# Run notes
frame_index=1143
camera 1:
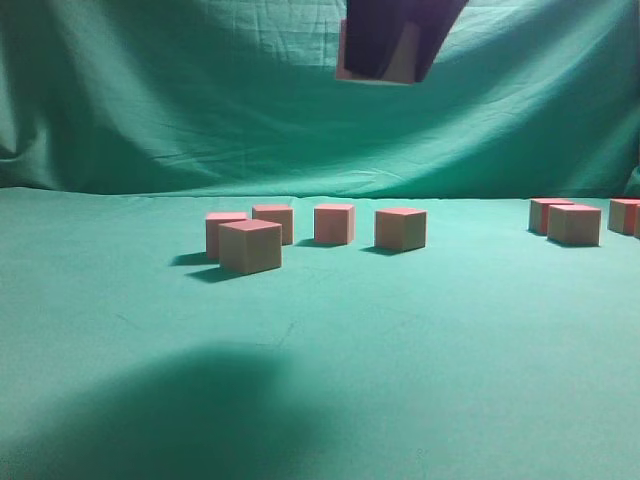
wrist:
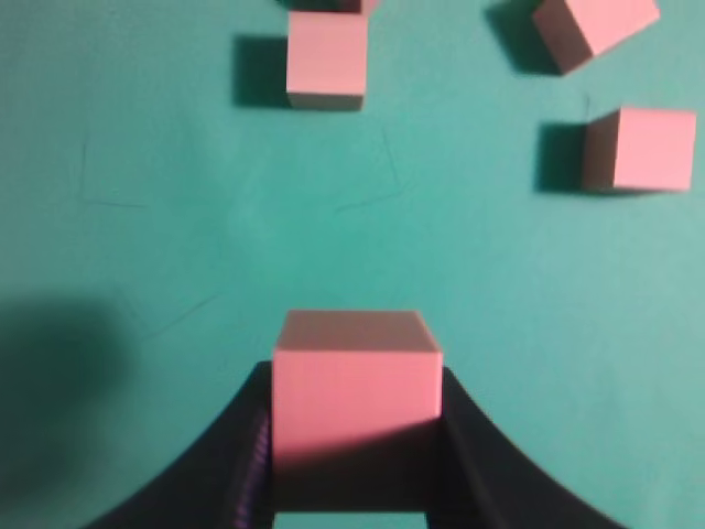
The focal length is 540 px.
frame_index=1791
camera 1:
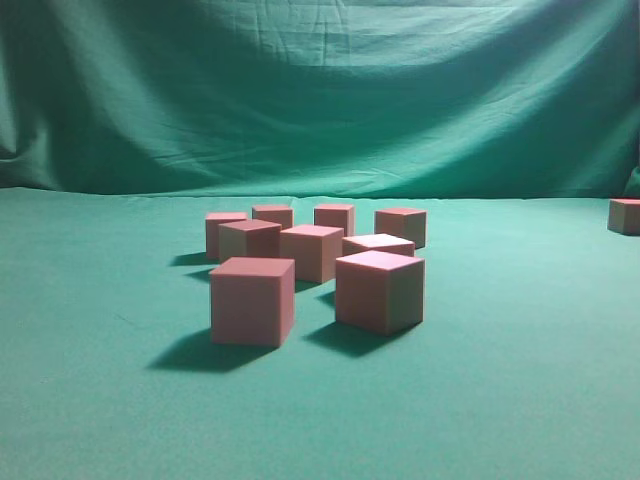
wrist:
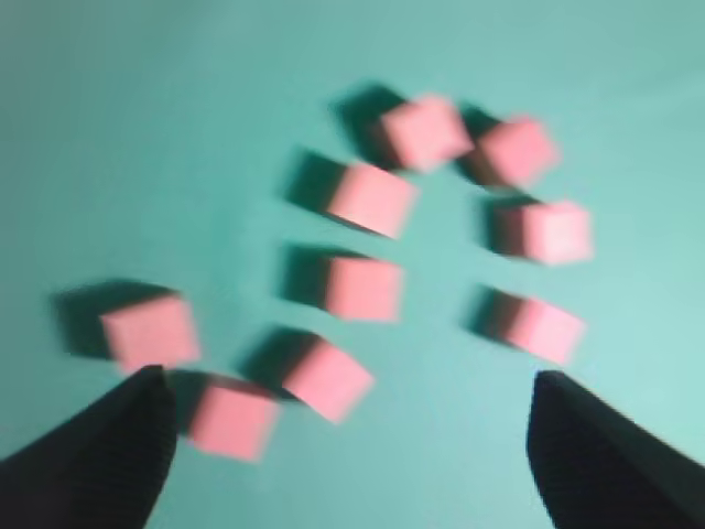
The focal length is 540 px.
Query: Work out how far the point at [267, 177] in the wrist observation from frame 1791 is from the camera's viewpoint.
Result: I'd say 0.283 metres.
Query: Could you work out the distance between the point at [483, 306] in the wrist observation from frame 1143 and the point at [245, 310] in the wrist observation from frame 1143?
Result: 0.107 metres or so.
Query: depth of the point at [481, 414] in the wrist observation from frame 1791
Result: It's roughly 0.336 metres from the lens.
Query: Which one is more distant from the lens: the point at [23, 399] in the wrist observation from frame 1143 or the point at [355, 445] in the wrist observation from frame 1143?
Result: The point at [23, 399] in the wrist observation from frame 1143, I'd say.
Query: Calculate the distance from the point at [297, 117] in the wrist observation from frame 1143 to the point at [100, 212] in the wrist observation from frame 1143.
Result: Approximately 0.095 metres.
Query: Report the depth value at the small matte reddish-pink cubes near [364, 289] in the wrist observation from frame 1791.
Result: Roughly 0.273 metres.
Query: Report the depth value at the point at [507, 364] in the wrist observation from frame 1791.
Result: The depth is 0.338 metres.
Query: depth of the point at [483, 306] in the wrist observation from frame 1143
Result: That's 0.244 metres.
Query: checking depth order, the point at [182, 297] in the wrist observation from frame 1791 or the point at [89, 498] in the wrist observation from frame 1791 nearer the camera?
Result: The point at [89, 498] in the wrist observation from frame 1791.
